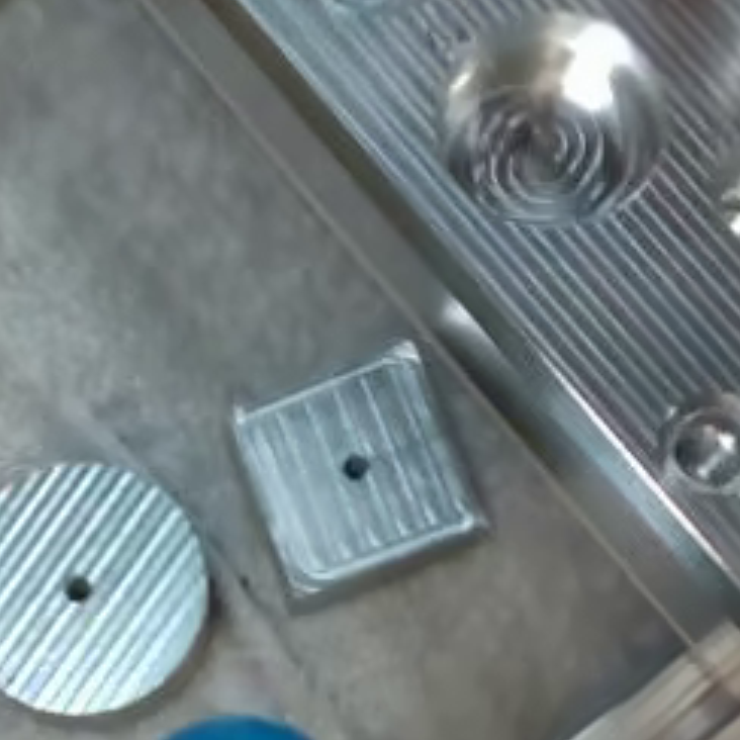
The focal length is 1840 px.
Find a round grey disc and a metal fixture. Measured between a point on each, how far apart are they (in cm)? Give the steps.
Round grey disc: at (83, 565), depth ≈ 35.6 cm
Metal fixture: at (359, 480), depth ≈ 35.5 cm
Difference across the image ≈ 5.6 cm
Depth difference = 35.6 - 35.5 = 0.1 cm
Total distance = sqrt(difference across the image^2 + depth difference^2) = sqrt(5.6^2 + 0.1^2) = 5.6 cm
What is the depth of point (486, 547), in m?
0.38
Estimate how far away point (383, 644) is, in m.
0.38
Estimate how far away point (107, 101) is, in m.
0.40
